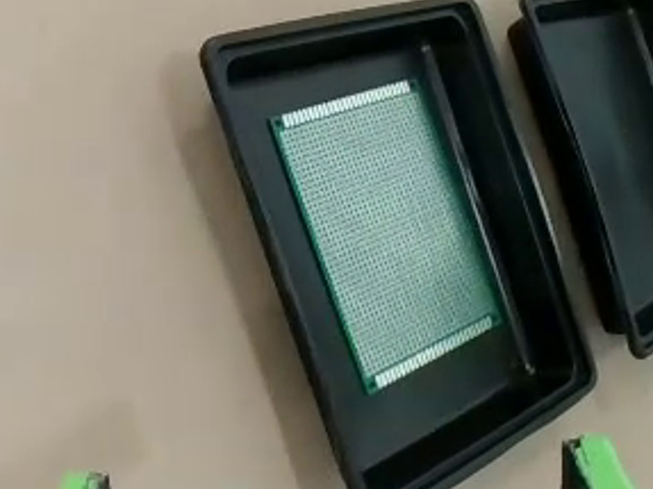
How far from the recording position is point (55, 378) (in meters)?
0.270

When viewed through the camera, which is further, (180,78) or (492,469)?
(492,469)

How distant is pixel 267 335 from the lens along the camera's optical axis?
31.4cm

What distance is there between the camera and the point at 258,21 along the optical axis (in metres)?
0.329

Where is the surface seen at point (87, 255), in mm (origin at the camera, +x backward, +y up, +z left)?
(-282, -4, 84)

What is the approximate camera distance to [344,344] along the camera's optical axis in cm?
32.8

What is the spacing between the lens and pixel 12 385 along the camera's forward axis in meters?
0.262

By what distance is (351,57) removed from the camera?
1.132ft

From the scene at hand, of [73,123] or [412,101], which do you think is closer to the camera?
[73,123]

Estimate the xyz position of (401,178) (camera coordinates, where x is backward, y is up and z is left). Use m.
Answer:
(-0.354, 0.028, -0.032)

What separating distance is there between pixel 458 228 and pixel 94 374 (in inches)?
6.83

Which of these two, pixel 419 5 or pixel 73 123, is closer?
pixel 73 123

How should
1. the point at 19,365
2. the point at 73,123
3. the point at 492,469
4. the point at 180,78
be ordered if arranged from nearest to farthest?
the point at 19,365, the point at 73,123, the point at 180,78, the point at 492,469

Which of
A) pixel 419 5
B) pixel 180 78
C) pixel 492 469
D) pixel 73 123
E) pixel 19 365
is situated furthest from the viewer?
pixel 492 469

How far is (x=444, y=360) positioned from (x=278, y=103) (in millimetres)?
130

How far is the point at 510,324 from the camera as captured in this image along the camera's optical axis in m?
0.373

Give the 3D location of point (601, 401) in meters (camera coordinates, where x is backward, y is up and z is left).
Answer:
(-0.402, -0.081, -0.141)

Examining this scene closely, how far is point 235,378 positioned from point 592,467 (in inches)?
7.72

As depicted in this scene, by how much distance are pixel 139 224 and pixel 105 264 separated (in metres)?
0.020

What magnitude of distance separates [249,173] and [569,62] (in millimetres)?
219

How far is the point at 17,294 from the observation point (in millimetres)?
267

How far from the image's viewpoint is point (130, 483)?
0.278 meters

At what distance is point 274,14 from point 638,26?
0.238 meters
